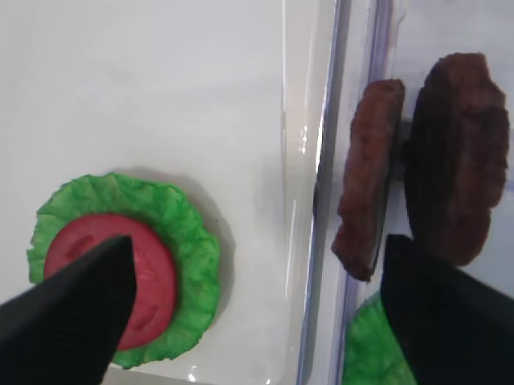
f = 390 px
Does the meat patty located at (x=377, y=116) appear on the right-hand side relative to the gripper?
yes
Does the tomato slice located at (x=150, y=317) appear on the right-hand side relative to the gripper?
no
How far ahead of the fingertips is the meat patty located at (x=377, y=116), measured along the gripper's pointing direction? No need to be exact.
approximately 4 centimeters
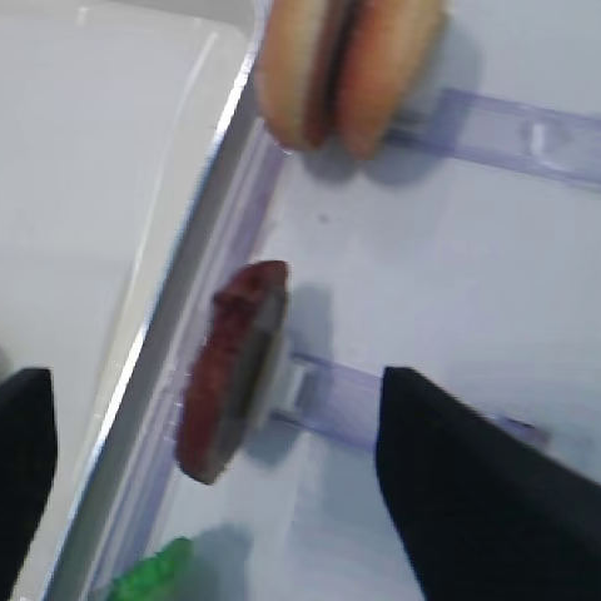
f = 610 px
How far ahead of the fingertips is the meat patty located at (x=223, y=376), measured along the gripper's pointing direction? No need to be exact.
approximately 7 centimeters
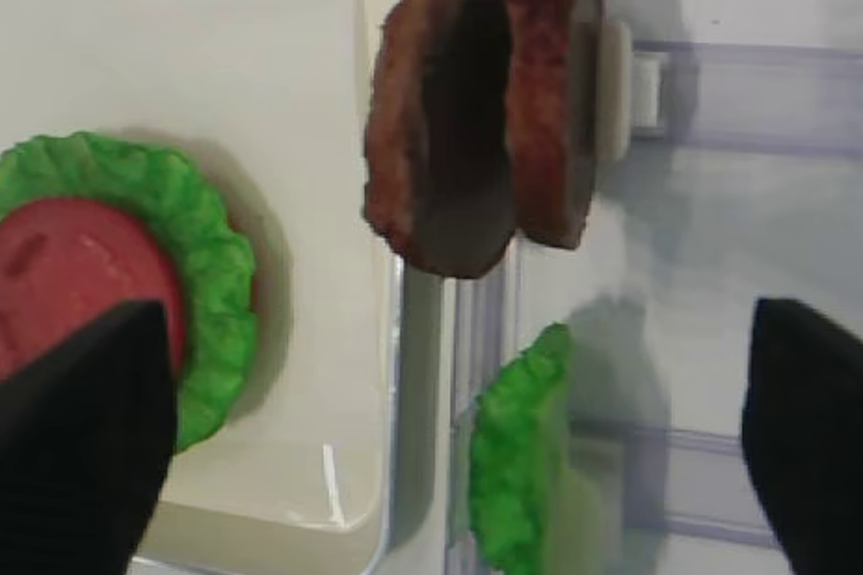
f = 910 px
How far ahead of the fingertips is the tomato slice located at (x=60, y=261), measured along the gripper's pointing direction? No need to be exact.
approximately 18 centimeters
